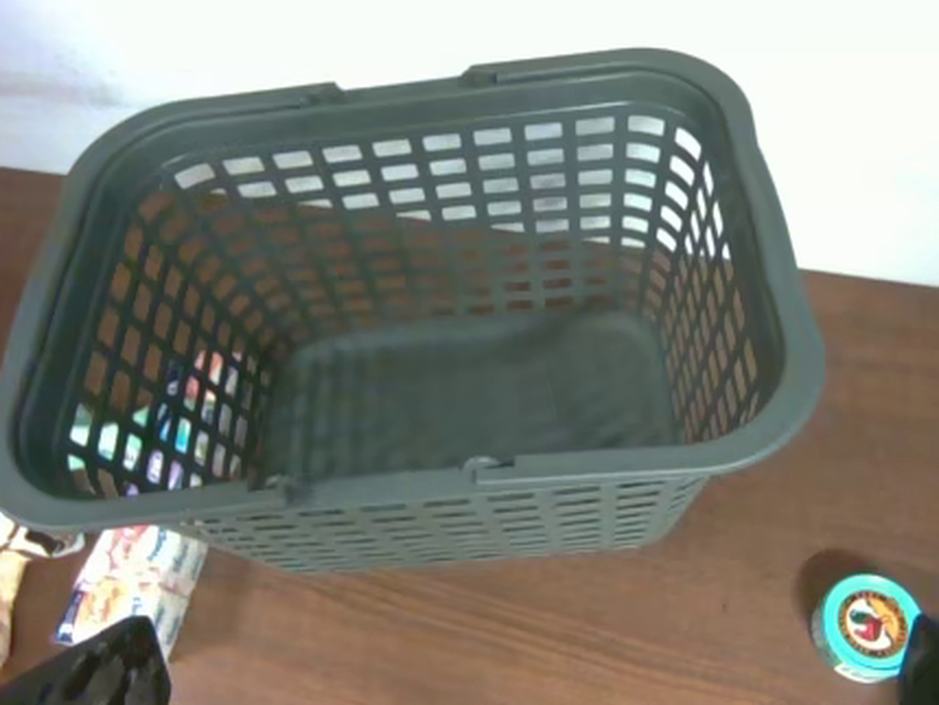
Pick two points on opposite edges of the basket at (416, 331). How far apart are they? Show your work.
True span ≈ 43.2 cm
Edge pixels: (4, 365), (798, 280)
Span in pixels = √((798 - 4)² + (365 - 280)²) = 799 px
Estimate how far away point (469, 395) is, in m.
0.64
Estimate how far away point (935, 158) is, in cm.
57.0
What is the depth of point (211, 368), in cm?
56.1
